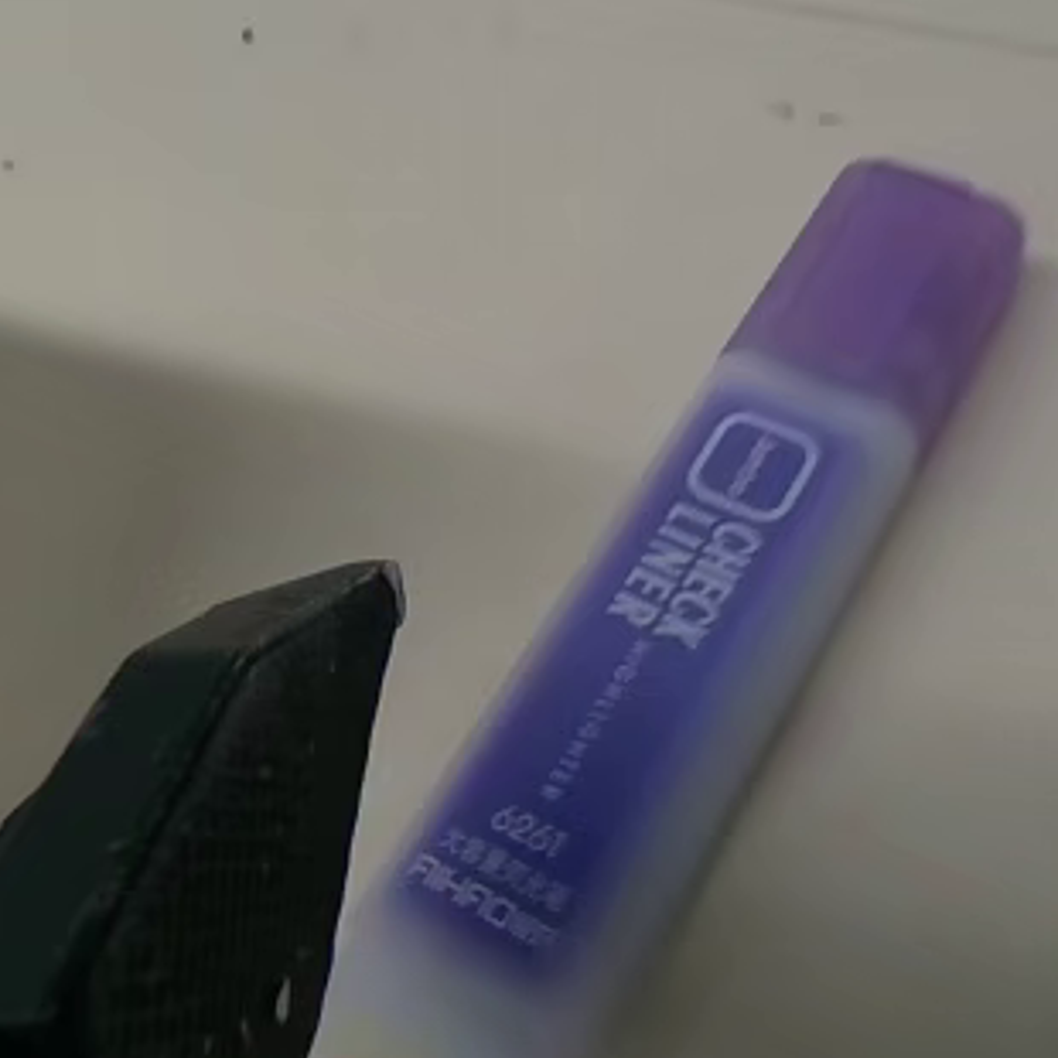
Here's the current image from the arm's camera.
- open gripper how much for the purple marker @ [701, 646]? A rough figure will do. Answer in a sentence.
- The width of the purple marker @ [701, 646] is 26 millimetres.
- How far is the purple marker @ [701, 646] from where the picture was taken? A rough figure will do. Answer in a sentence.
- In camera coordinates, the purple marker @ [701, 646] has a depth of 136 millimetres.
